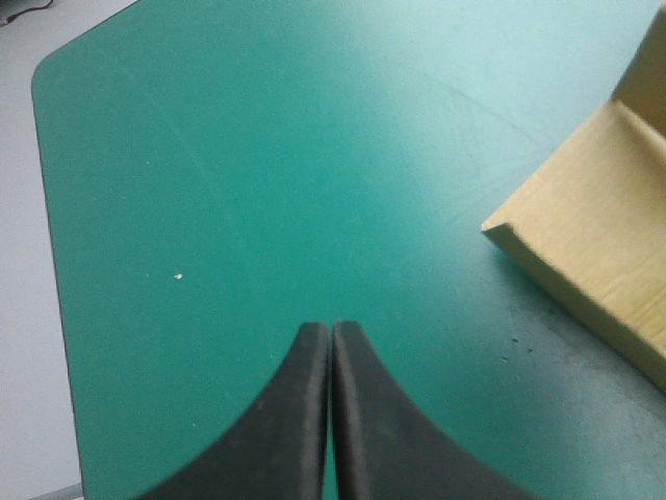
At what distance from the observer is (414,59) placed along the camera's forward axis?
41.5 cm

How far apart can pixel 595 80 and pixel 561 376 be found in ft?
0.66

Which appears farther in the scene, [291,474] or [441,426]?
[441,426]

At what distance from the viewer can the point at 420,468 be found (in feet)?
0.21

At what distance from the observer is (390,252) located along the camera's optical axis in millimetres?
383

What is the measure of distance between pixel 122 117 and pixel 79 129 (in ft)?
0.18

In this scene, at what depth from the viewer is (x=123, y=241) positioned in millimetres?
477

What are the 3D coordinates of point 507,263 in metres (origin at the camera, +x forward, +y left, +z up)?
(0.352, -0.121, -0.026)

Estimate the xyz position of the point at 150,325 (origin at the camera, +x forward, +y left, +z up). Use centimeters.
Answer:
(44.4, 15.4, -8.7)

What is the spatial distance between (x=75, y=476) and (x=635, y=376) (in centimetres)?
43.1

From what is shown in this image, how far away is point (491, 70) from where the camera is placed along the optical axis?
1.277 feet

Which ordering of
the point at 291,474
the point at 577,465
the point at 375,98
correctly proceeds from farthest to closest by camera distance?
the point at 375,98, the point at 577,465, the point at 291,474

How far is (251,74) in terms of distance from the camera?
0.47 m

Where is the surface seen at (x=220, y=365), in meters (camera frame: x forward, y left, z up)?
(0.411, 0.087, -0.112)

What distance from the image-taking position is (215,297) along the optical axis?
1.403ft

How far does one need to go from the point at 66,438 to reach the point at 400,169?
365mm

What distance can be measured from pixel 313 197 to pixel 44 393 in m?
0.30

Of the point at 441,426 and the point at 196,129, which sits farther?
the point at 196,129

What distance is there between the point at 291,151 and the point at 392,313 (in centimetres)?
16.1

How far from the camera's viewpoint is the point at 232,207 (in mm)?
443

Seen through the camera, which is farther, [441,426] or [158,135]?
[158,135]

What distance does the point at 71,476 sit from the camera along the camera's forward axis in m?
0.44

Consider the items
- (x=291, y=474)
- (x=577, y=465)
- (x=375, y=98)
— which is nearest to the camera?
(x=291, y=474)
